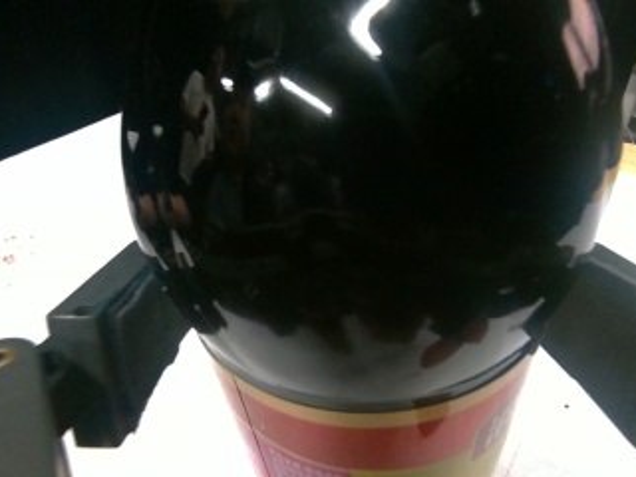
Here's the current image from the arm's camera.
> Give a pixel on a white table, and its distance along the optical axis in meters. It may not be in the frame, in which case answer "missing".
(12, 217), 0.352 meters
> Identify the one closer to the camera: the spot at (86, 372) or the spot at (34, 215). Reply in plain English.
Measured from the camera, the closer of the spot at (86, 372) and the spot at (34, 215) is the spot at (86, 372).
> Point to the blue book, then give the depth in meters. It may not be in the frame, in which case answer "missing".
missing
